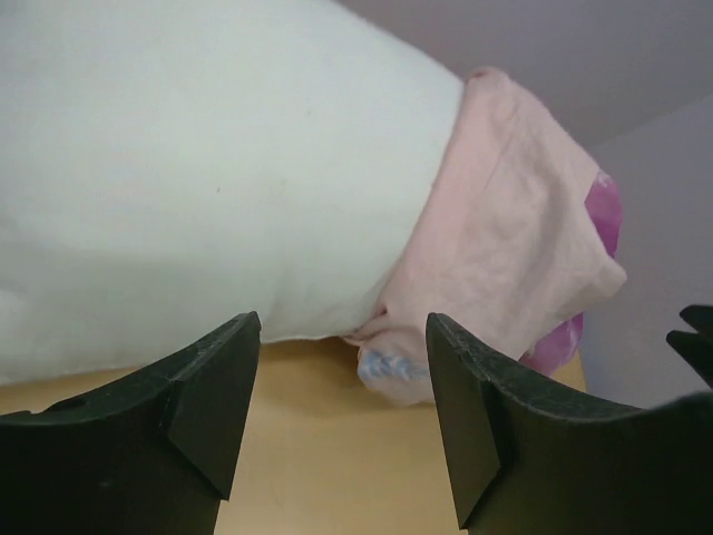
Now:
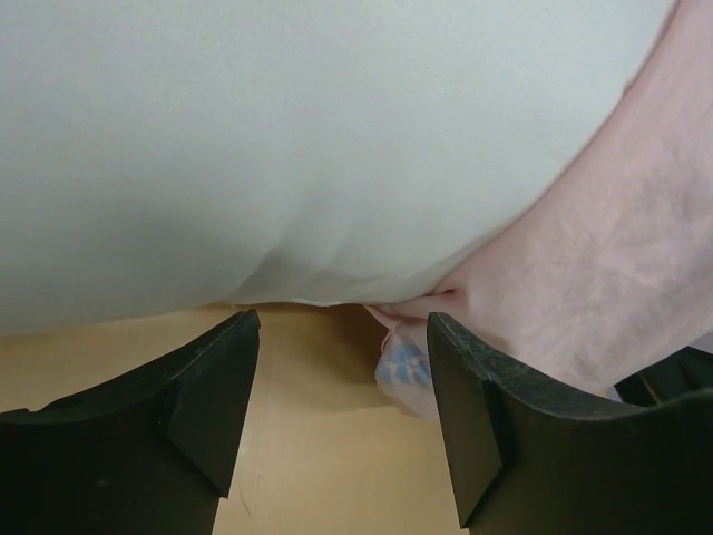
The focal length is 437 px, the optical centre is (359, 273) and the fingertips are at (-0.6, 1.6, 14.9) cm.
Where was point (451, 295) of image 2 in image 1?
[385, 315]
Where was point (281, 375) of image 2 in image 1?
[291, 397]
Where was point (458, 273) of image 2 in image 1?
[382, 299]
